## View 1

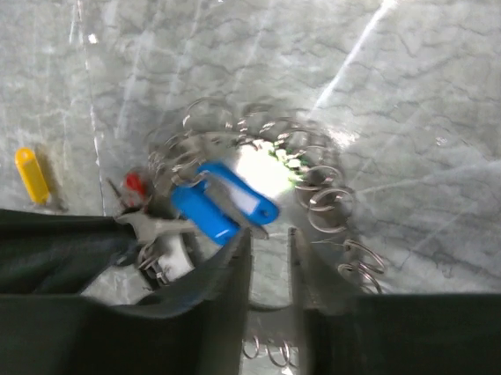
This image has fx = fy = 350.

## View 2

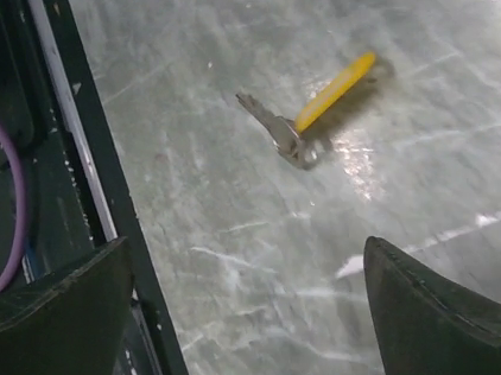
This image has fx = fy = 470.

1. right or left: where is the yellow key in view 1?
left
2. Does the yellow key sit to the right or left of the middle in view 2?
right
